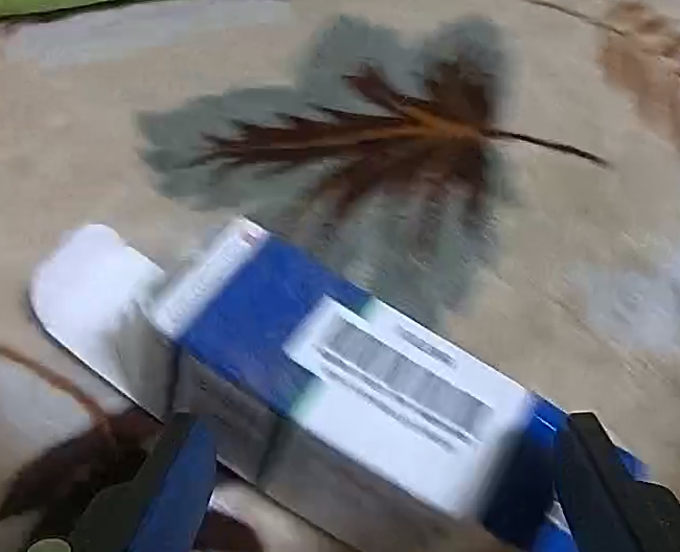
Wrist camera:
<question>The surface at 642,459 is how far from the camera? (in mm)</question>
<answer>approximately 158 mm</answer>
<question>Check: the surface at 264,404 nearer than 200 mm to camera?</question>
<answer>yes</answer>
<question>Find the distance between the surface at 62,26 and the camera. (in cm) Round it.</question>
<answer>approximately 23 cm</answer>
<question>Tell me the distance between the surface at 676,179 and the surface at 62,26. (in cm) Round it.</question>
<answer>approximately 25 cm</answer>
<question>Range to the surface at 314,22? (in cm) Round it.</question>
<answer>approximately 25 cm</answer>
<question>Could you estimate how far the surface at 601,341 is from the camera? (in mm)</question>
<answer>approximately 177 mm</answer>
